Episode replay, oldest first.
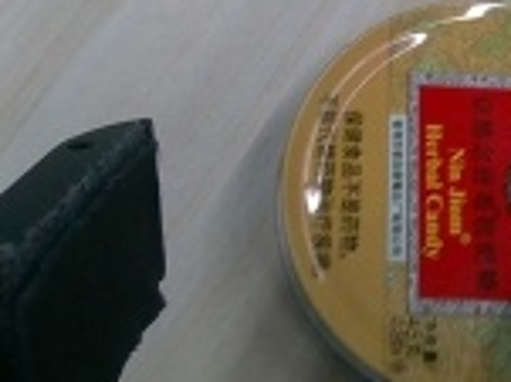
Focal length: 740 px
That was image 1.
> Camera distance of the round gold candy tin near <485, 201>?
11.8 centimetres
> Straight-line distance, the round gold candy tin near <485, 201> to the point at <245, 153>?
5.1 centimetres
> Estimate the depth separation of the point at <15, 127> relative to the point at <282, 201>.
3.3 centimetres
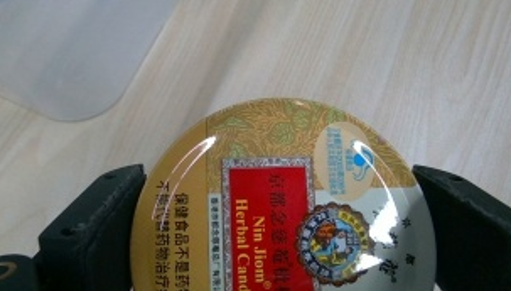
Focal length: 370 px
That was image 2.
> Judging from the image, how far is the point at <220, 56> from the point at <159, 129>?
5.2 centimetres
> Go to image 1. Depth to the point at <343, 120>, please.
12.3 centimetres
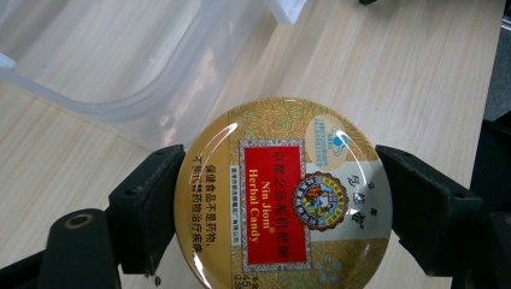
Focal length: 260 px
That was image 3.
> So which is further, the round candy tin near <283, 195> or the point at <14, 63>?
The point at <14, 63>
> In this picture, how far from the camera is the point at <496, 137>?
35.9 centimetres
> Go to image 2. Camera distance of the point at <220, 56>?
20.0 centimetres
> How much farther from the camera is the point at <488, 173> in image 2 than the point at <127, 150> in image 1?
10.0 centimetres
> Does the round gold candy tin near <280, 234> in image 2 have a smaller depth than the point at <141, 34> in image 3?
Yes
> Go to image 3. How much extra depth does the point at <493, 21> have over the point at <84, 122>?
5.3 centimetres
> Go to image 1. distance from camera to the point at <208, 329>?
14.1 centimetres
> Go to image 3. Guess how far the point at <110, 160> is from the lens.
21.1 centimetres
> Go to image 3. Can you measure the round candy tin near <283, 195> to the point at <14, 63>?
28.0 centimetres
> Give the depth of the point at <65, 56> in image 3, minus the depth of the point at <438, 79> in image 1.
11.1 centimetres
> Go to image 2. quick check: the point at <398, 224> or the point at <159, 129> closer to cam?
The point at <398, 224>
